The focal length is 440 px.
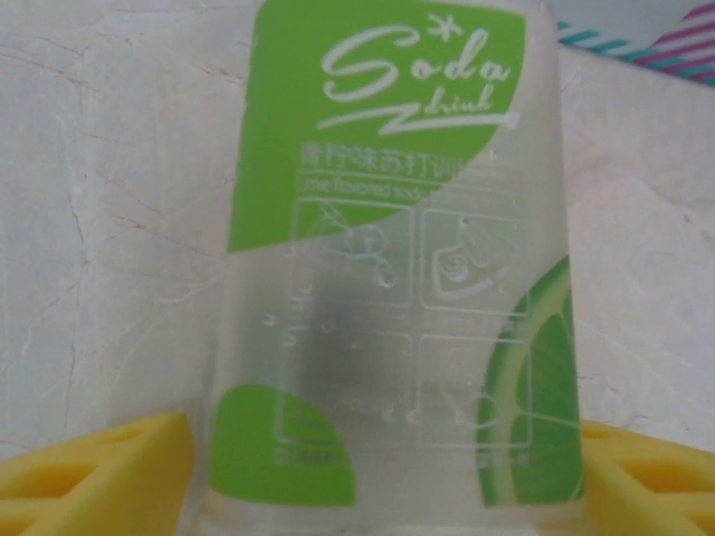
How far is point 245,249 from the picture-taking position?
0.066m

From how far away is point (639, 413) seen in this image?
0.121 metres

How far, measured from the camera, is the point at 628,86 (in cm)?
14.4

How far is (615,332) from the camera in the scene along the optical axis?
12.5 cm

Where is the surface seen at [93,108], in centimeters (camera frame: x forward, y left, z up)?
(11.2, 6.7, 4.1)

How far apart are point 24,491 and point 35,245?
61 mm

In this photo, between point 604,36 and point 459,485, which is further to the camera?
point 604,36

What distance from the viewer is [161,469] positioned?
0.255 feet

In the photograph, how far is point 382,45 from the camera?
6.9 centimetres

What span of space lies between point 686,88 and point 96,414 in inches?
7.97

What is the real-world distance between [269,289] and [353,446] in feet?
0.082

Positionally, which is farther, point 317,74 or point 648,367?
point 648,367

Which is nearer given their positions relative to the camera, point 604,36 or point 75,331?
point 75,331

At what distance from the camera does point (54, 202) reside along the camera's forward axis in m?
0.106

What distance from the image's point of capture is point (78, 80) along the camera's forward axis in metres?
0.113

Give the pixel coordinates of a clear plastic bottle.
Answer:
[391,257]

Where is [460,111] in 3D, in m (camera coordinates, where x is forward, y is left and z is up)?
(0.069, -0.017, 0.025)
